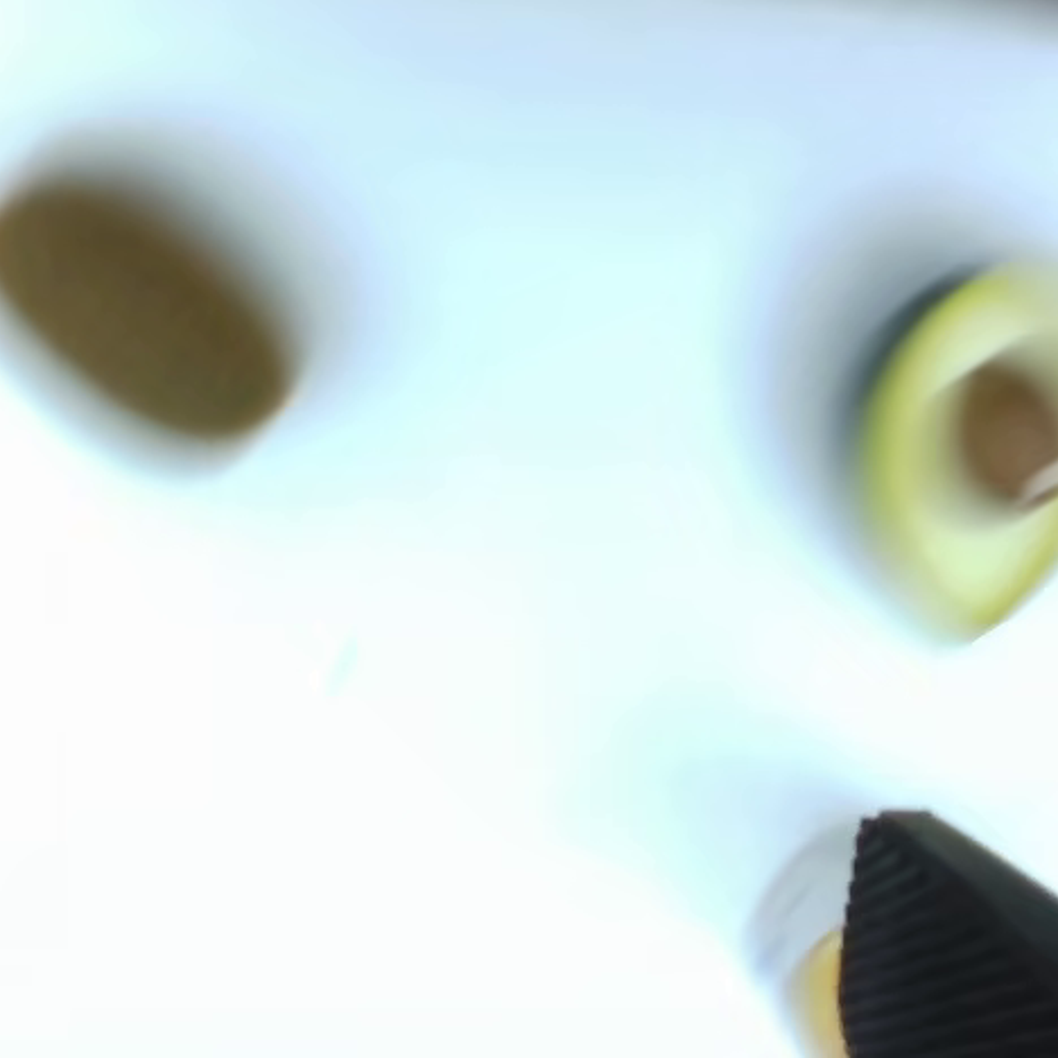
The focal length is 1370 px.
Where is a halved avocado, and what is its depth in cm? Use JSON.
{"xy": [973, 408], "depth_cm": 34.0}
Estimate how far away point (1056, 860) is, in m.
0.36
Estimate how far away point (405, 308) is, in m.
0.34
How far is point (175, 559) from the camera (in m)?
0.35
